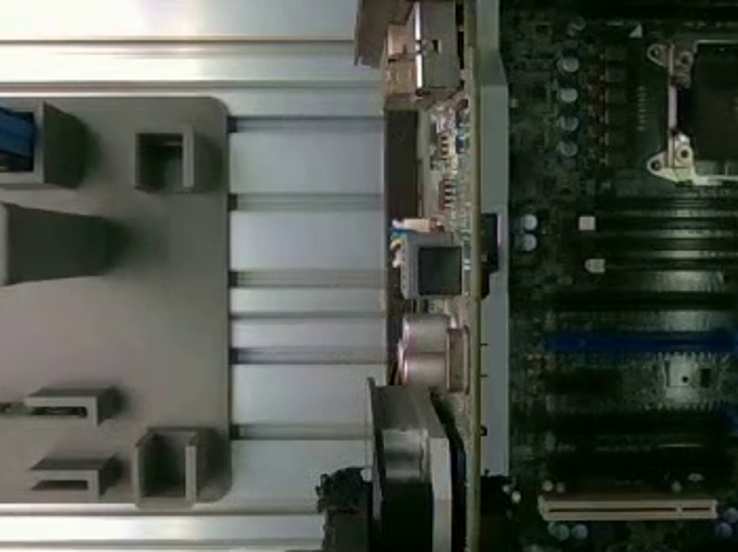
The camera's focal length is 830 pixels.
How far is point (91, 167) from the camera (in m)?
0.42
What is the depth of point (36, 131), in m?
0.38
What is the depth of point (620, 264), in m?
0.41
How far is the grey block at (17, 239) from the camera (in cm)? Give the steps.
Physical span: about 2.8 cm
Edges: (17, 205), (17, 283)
Apparent span = 283 - 205 = 78 px
Depth = focal length * physical span / apparent span = 830 * 2.8 / 78 = 29.8 cm
